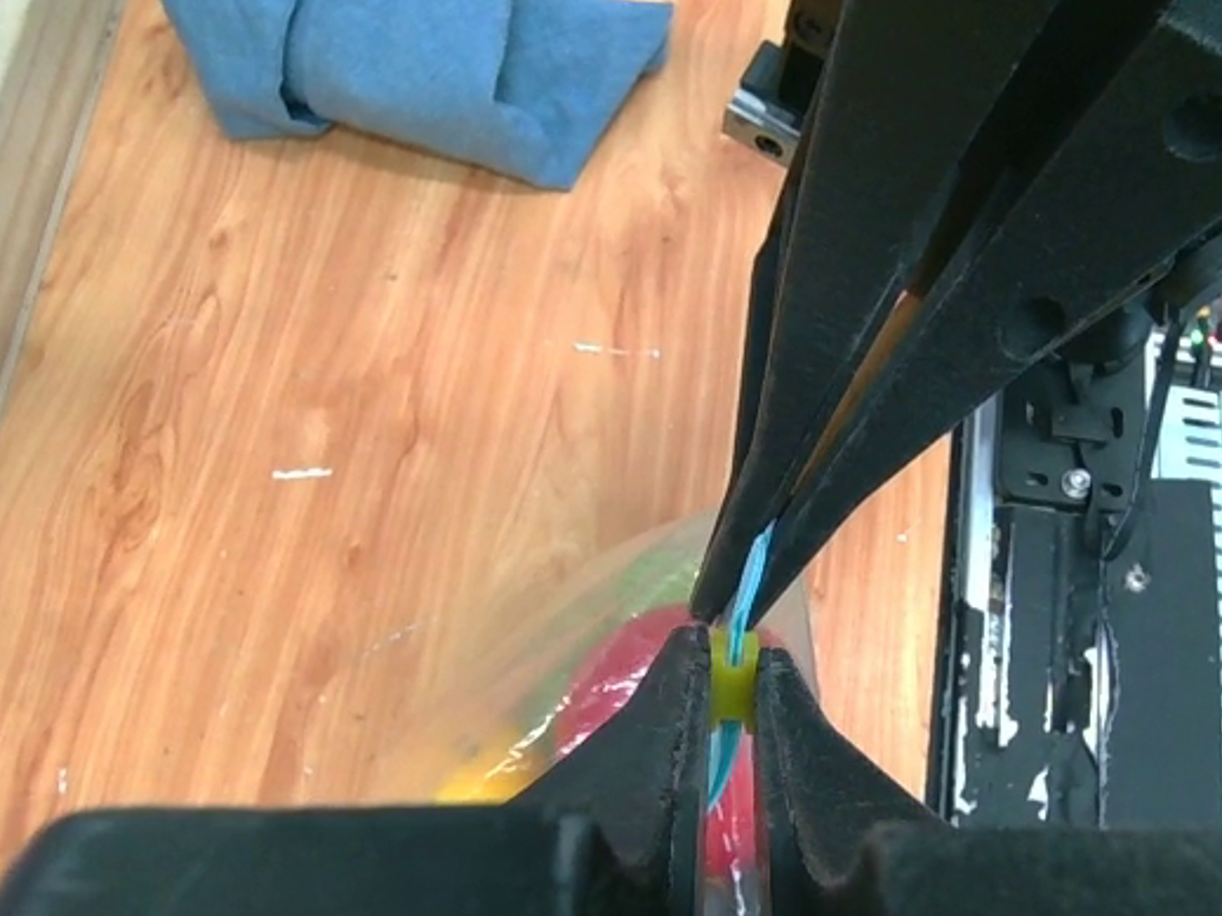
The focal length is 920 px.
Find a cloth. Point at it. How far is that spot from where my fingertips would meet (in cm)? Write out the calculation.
Where the fingertips would meet: pixel (732, 657), depth ≈ 14.9 cm
Cloth: pixel (500, 69), depth ≈ 42.5 cm
Forward = object depth - fingertip depth = 42.5 - 14.9 = 27.6 cm
Right of the fingertips ≈ -11.0 cm
Down from the fingertips ≈ -23.9 cm
Distance = √(forward² + right² + down²) = √(27.6² + (-11.0)² + (-23.9)²) = 38.1 cm
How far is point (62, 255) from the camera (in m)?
0.44
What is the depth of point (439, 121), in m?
0.43
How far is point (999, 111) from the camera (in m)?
0.10
